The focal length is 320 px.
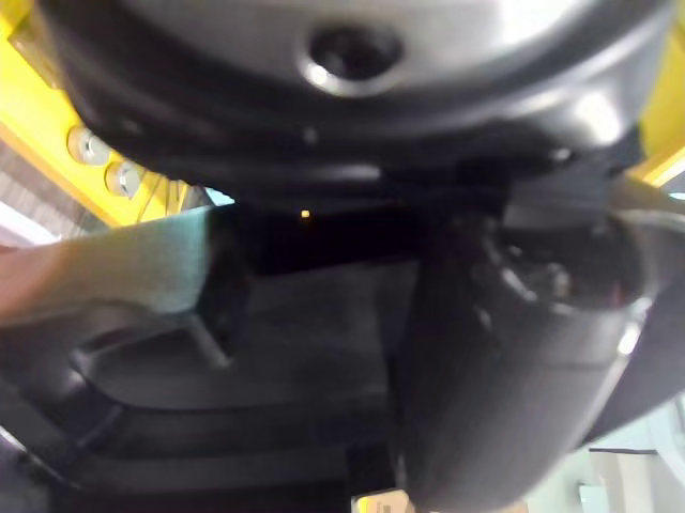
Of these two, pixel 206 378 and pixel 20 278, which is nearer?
pixel 20 278

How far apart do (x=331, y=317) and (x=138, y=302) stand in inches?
1.80

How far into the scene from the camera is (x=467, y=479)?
2.59 inches

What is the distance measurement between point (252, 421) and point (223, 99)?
9.9 cm

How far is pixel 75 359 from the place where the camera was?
3.20 inches

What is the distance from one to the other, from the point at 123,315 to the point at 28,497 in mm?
89

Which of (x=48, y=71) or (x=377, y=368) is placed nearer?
(x=377, y=368)

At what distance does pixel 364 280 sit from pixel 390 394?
0.038 metres

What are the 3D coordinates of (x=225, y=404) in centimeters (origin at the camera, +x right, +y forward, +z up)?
(-4.4, 10.5, -4.3)

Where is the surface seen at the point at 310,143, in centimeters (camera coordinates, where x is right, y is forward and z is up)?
(-0.7, 4.8, 2.0)

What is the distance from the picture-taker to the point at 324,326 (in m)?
0.092

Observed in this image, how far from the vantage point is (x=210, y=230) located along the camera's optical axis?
0.078 m

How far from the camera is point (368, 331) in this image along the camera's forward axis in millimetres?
93

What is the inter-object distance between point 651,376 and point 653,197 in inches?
2.94

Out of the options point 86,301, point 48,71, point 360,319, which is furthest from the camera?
point 48,71

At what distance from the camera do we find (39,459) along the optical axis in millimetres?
96

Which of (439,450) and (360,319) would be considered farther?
(360,319)

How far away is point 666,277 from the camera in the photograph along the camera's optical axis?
0.262 feet

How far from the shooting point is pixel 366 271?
0.255 feet

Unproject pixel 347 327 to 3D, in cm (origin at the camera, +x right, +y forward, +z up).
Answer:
(-0.3, 9.2, -1.6)

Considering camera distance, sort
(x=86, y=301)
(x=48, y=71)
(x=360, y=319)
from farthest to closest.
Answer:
1. (x=48, y=71)
2. (x=360, y=319)
3. (x=86, y=301)

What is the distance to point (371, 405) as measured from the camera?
106 mm
